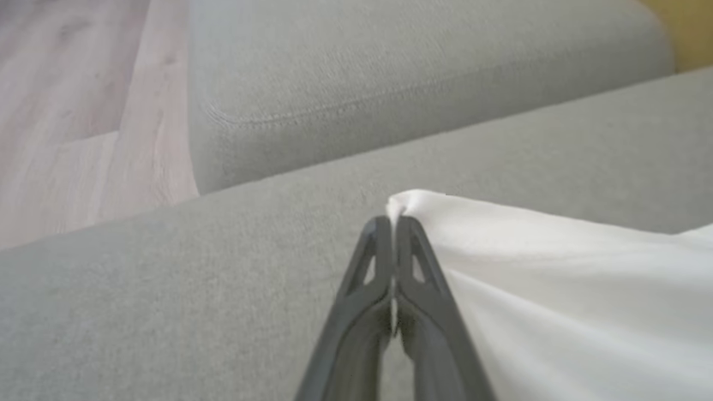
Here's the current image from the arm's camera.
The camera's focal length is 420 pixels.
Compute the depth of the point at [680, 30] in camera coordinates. 49 centimetres
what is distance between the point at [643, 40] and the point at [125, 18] 169 centimetres
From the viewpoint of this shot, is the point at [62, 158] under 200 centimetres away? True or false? true
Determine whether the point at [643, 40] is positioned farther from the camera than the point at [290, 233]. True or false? true
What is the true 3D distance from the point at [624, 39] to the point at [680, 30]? 14 centimetres
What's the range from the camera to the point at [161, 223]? 25 centimetres
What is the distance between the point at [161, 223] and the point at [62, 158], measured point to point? 90 centimetres
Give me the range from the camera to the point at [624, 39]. 43 centimetres
